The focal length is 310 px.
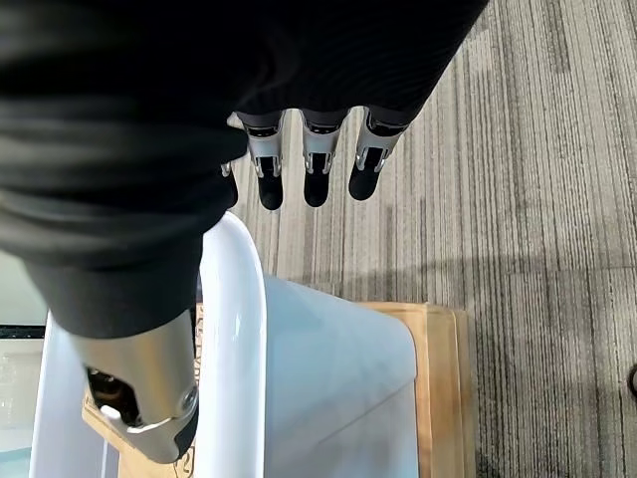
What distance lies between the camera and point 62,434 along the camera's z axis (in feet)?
1.212

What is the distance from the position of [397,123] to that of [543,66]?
0.512 metres

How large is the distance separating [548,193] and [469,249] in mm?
122

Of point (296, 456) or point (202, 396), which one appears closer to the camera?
point (202, 396)

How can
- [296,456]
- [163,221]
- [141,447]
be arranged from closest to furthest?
[163,221] → [141,447] → [296,456]

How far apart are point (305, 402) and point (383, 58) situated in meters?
0.174

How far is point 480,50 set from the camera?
516 mm

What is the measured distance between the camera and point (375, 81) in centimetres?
7.8

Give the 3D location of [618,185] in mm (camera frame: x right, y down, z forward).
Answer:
(392, -85, 387)

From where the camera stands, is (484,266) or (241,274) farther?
(484,266)

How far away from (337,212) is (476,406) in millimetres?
400

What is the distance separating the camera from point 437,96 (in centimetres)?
54.8

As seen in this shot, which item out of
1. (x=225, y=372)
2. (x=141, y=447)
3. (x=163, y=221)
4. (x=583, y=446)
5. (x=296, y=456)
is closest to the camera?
(x=163, y=221)

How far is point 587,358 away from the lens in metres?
0.379

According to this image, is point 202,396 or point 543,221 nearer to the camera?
point 202,396

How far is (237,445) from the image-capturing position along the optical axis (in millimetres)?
125

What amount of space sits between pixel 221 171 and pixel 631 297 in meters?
0.506

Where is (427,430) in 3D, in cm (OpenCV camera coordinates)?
(13.4, 19.0, 34.0)

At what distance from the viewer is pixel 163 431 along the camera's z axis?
9.0 centimetres

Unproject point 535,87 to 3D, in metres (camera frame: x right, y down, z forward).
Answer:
(0.339, -0.244, 0.458)

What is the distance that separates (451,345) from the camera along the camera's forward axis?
0.397 m

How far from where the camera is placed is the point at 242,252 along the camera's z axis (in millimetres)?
146

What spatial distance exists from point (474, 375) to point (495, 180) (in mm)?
286
